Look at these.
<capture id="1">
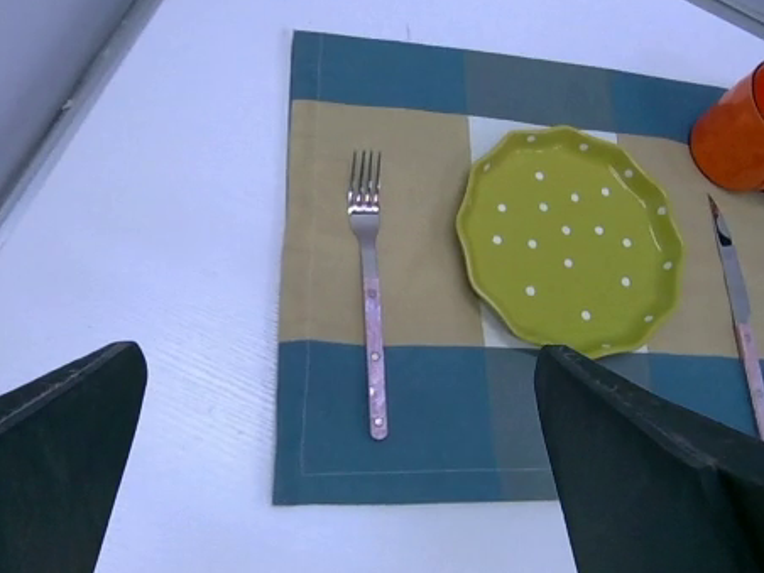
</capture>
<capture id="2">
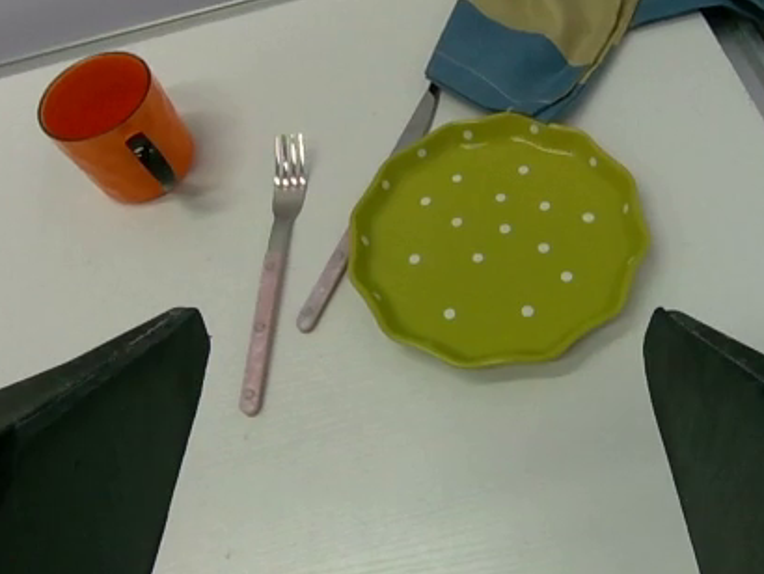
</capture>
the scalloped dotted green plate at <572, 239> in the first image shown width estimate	8 in
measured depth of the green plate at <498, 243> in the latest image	19 in
